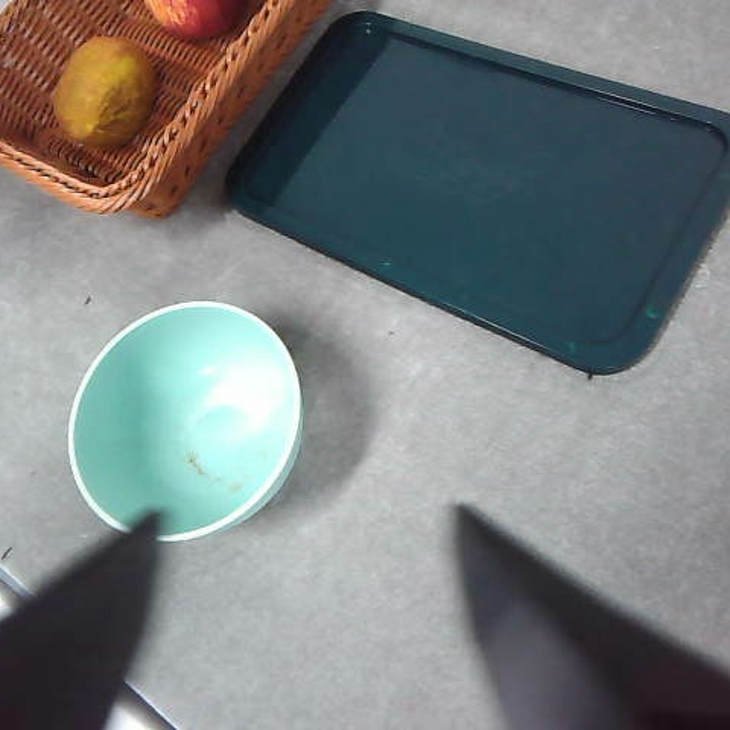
> The dark tray near column 542, row 198: how long in centimetres?
Around 27 cm
